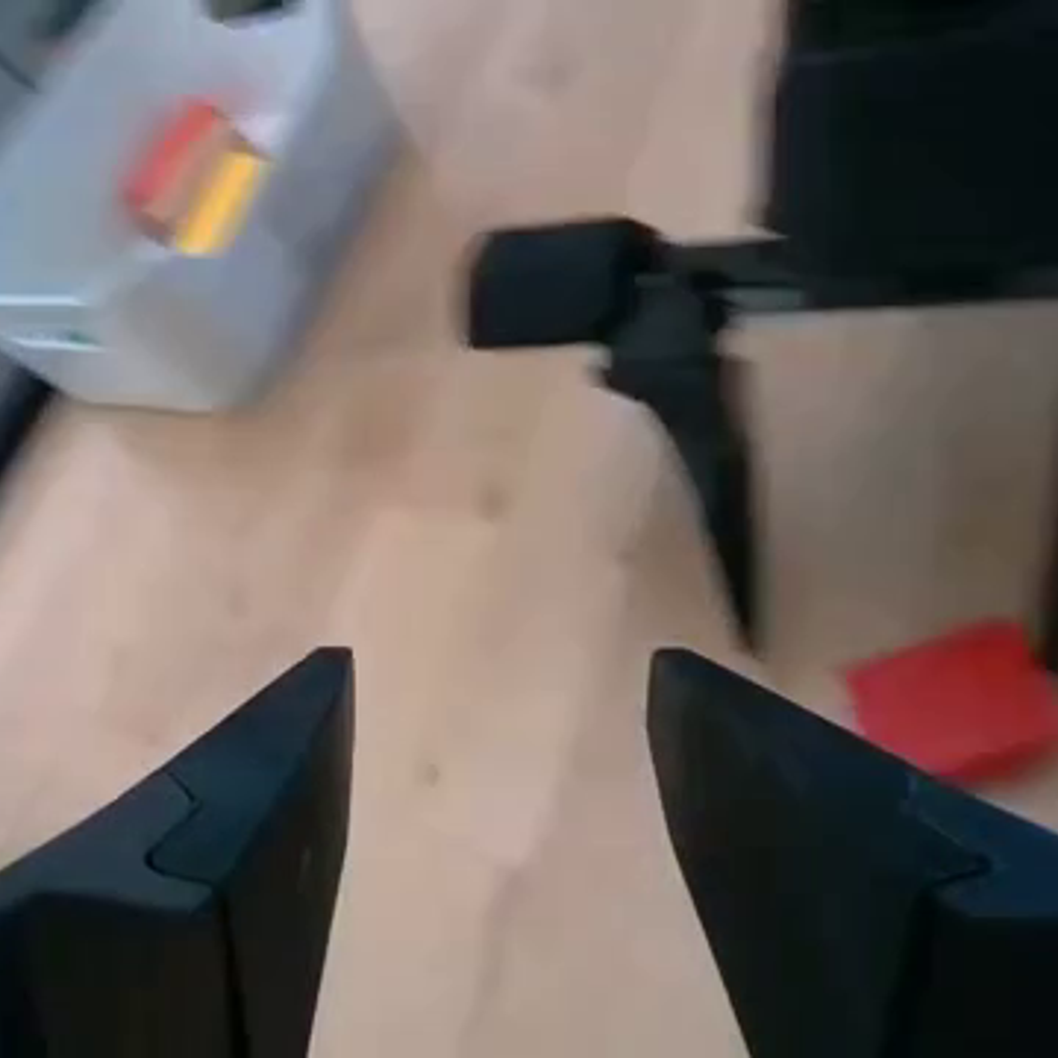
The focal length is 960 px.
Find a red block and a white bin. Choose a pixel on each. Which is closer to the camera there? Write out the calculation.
Red block: pixel (959, 700), depth: about 20.6 cm
White bin: pixel (154, 327), depth: about 34.9 cm
Depths: 20.6 < 34.9
Closer: red block
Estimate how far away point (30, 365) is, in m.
0.419
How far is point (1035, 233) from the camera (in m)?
0.137
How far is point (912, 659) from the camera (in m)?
0.214
